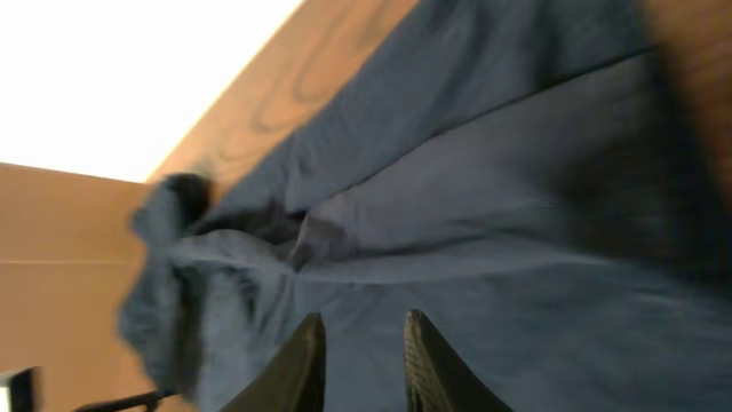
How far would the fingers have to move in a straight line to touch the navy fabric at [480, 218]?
4.0 inches
